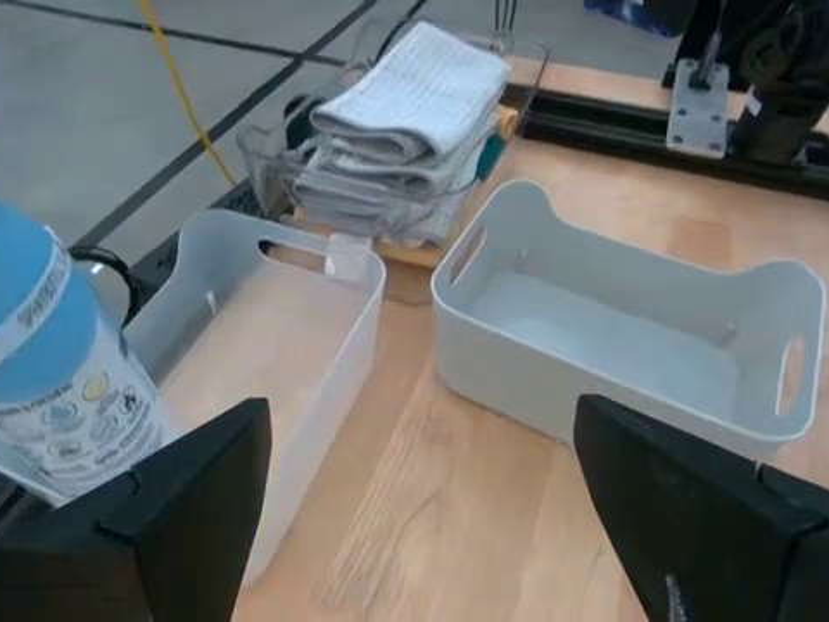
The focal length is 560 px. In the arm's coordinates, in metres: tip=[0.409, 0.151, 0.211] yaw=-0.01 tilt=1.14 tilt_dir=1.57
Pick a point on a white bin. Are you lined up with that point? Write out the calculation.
White bin: pixel (253, 329)
Spot straight below the gripper: below the image
Gap right in the image ≈ -0.096 m
Gap up in the image ≈ 0.211 m
Image right, in the arm's axes = (cos(yaw), sin(yaw)) = (cos(-0.01), sin(-0.01)) = (1.000, -0.010)
Image up, in the arm's axes = (-sin(yaw), cos(yaw)) = (0.010, 1.000)
Move = gap right × image right + gap up × image up = -0.096 × (1.000, -0.010) + 0.211 × (0.010, 1.000) = (-0.094, 0.212) m
New position = tip + move = (0.409, 0.151) + (-0.094, 0.212) = (0.315, 0.363) m
Length of the move = √((-0.094)² + 0.212²) = 0.232 m
Lined up (within 0.02 m)? 0.232 ≥ 0.02, so no
